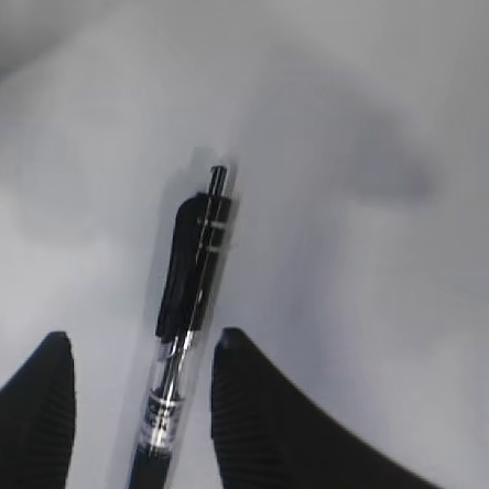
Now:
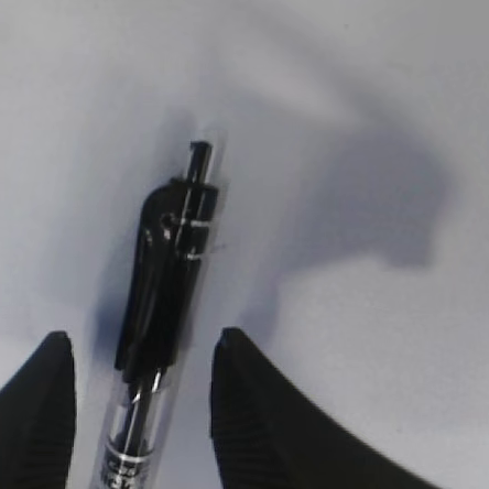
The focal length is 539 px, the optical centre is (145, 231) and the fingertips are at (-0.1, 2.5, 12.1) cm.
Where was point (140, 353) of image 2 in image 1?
[174, 321]
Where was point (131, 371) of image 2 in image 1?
[168, 335]
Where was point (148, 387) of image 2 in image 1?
[180, 345]
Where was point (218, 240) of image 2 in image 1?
[234, 239]
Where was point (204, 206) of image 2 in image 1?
[220, 212]
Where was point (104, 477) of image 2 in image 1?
[146, 418]
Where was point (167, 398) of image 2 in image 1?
[196, 360]
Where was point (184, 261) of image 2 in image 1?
[205, 252]
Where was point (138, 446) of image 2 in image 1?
[172, 392]
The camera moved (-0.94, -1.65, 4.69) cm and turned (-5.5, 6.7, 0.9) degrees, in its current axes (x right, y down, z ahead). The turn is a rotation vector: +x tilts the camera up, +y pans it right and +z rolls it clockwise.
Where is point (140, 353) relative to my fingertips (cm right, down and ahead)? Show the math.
Match in image 1: (174, 321)
Lens distortion: small
Without the rotation = (174, 321) rotated by (5.5, -6.7, -0.9) degrees = (112, 269)
Parallax in y = 269 - 353 = -84 px
Pixels from centre = 269 - 231 = 38 px
Depth = (focal length · move down - pixels from centre · move ahead) / parallax = (539 · (-1.65) - 38 · 4.69) / (-84) = (-889.35 - 178.22) / (-84) = -1067.57 / (-84) = 12.7 cm
Right of the camera = (x - centre x) · depth / focal length = (140 - 145) · 12.7 / 539 = -0.1 cm
Down from the camera = (y - centre y) · depth / focal length = (353 - 231) · 12.7 / 539 = 2.9 cm
Offset = (right, down, depth) - fingertips = (-0.1, 2.9, 12.7) - (-0.1, 2.5, 12.1) = (0.0, 0.4, 0.6) cm
Is that point where the fingertips would close? yes
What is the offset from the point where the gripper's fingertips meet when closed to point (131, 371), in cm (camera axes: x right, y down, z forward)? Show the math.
Match in image 1: (168, 335)
Lens distortion: small
Without the rotation = (168, 335) rotated by (5.5, -6.7, -0.9) degrees = (106, 282)
Parallax in y = 282 - 371 = -89 px
Pixels from centre = 282 - 231 = 51 px
Depth = (focal length · move down - pixels from centre · move ahead) / parallax = (539 · (-1.65) - 51 · 4.69) / (-89) = (-889.35 - 239.19) / (-89) = -1128.54 / (-89) = 12.7 cm
Right of the camera = (x - centre x) · depth / focal length = (131 - 145) · 12.7 / 539 = -0.3 cm
Down from the camera = (y - centre y) · depth / focal length = (371 - 231) · 12.7 / 539 = 3.3 cm
Offset = (right, down, depth) - fingertips = (-0.3, 3.3, 12.7) - (-0.1, 2.5, 12.1) = (-0.2, 0.8, 0.6) cm
Is that point where the fingertips would close? yes
